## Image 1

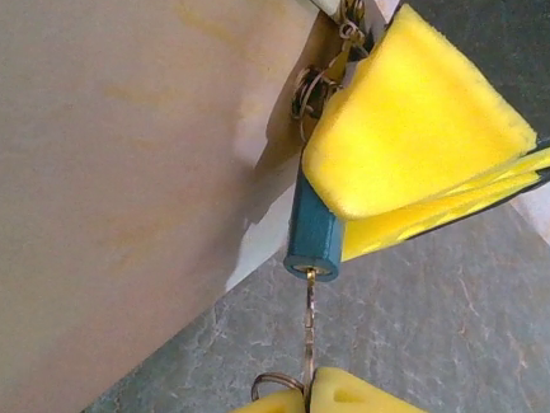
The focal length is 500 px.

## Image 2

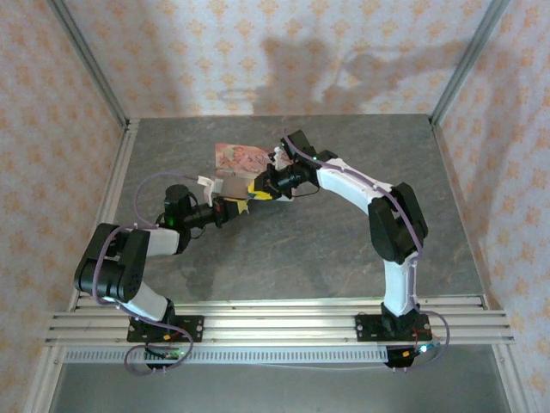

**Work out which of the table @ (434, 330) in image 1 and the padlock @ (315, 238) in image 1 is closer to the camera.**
The padlock.

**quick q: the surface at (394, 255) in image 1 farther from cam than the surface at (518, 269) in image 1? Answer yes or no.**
No.

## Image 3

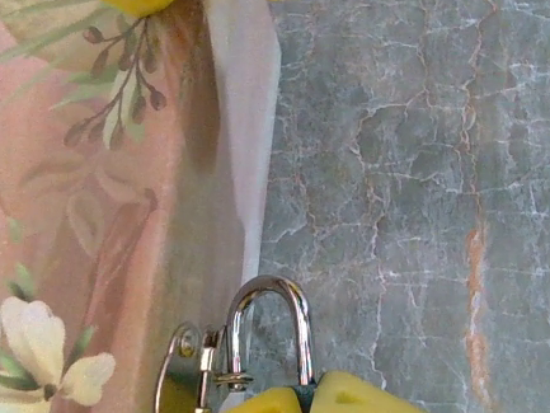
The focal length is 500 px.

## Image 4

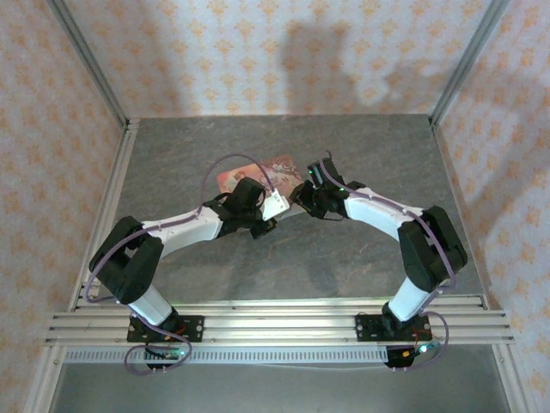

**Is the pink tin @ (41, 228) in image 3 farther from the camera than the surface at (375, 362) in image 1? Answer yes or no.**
No.

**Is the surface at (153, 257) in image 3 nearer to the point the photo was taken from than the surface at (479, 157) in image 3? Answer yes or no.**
Yes.

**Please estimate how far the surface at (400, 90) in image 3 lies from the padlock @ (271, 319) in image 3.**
9.0 cm.

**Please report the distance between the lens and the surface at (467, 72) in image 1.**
8.9 cm.

